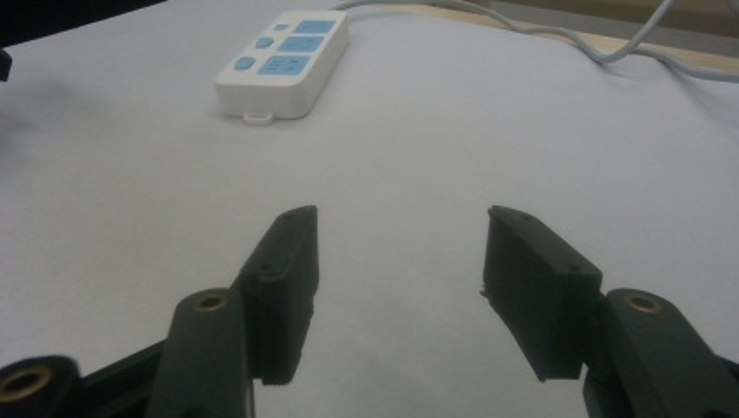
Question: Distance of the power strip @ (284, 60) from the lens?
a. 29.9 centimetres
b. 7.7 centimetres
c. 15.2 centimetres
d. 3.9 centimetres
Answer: a

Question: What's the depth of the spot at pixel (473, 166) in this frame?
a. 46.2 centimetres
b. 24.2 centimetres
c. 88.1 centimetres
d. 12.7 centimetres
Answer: b

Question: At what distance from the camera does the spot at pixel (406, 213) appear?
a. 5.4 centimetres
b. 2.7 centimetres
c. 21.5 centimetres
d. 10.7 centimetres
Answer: c

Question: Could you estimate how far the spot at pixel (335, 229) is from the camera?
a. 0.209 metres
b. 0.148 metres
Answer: a

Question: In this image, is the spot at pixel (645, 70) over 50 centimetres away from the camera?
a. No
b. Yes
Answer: a

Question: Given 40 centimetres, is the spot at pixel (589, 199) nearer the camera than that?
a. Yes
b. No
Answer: a

